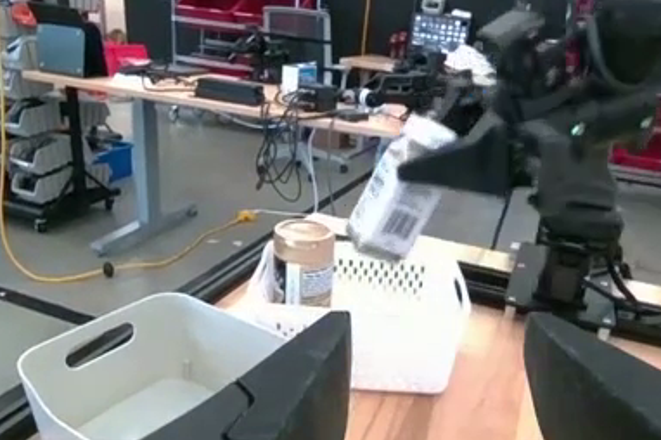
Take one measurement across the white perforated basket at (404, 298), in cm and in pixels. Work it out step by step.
Actual size: about 18.8 cm
Edges: (240, 301), (463, 328)
Size in pixels = sqrt((463 - 240)^2 + (328 - 301)^2) = 225 px
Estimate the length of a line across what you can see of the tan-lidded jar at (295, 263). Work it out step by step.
Actual size: about 5.6 cm
Edges: (272, 263), (333, 263)
Size in pixels = 333 - 272 = 61 px
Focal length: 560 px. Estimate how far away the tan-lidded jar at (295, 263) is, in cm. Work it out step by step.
Depth = focal length * actual size / size in pixels = 560 * 5.6 / 61 = 51.4 cm
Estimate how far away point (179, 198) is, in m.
3.371
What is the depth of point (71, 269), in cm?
244.8
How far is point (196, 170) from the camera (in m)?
3.910
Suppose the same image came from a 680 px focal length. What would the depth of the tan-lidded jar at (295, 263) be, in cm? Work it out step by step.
Depth = focal length * actual size / size in pixels = 680 * 5.6 / 61 = 62.4 cm
